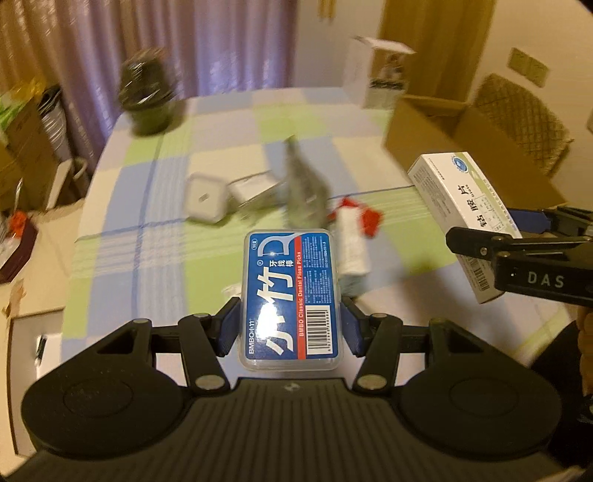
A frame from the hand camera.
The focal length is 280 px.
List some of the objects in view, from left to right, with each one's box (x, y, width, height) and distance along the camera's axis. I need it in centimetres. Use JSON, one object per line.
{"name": "green plastic-covered pot", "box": [119, 49, 56, 86], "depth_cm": 45.1}
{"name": "small white box", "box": [184, 173, 46, 51], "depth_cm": 37.9}
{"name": "small white box", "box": [343, 37, 72, 72], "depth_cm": 59.7}
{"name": "brown cardboard box", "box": [385, 95, 181, 115], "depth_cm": 42.1}
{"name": "small white box", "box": [408, 152, 113, 151], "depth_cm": 18.2}

